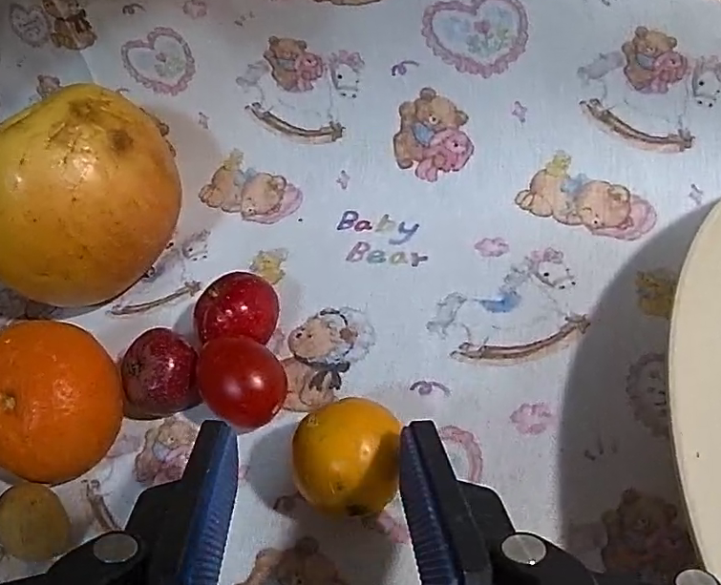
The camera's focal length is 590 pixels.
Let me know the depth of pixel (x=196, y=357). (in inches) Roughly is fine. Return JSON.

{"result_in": 6}

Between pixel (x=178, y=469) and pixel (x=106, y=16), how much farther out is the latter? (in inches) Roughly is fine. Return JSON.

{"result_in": 2}

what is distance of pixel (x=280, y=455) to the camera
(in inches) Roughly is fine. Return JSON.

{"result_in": 6}

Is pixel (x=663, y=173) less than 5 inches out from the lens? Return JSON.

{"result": false}

